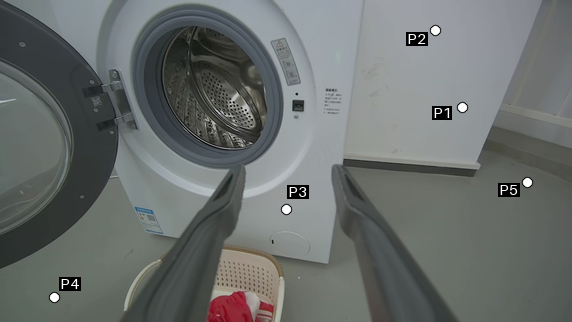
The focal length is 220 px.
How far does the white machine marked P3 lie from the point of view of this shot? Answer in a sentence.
The depth is 55.8 centimetres.
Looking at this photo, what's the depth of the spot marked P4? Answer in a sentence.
It's roughly 58.3 centimetres from the lens.
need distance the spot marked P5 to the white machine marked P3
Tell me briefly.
About 122.4 centimetres.
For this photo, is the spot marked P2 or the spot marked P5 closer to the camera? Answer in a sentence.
The spot marked P2 sits closer.
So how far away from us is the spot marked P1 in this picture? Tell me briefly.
Depth: 89.6 centimetres.
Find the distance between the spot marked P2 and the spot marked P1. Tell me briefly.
Around 33.9 centimetres, point to point.
